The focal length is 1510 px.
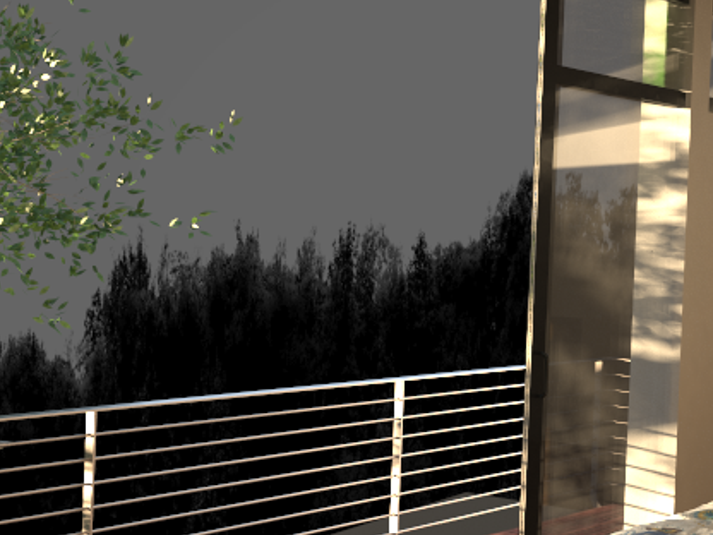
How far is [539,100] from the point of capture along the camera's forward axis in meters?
5.44

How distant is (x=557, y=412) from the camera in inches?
222

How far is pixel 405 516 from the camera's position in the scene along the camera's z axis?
41832 millimetres

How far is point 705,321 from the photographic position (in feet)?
21.1

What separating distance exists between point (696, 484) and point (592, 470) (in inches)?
33.0

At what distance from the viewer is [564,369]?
5649 mm

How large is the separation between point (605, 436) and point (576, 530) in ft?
1.29

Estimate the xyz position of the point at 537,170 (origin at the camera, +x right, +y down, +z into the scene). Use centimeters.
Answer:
(65, -35, 545)

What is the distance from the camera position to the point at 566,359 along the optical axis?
565 cm

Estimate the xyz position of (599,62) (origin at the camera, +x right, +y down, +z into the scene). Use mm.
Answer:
(925, -785, 5728)

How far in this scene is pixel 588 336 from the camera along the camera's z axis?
5766 mm

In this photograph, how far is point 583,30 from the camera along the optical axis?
18.5 ft

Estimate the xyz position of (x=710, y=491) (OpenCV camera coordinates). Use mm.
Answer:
(1551, 990, 6547)

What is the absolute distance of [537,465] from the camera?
553 cm
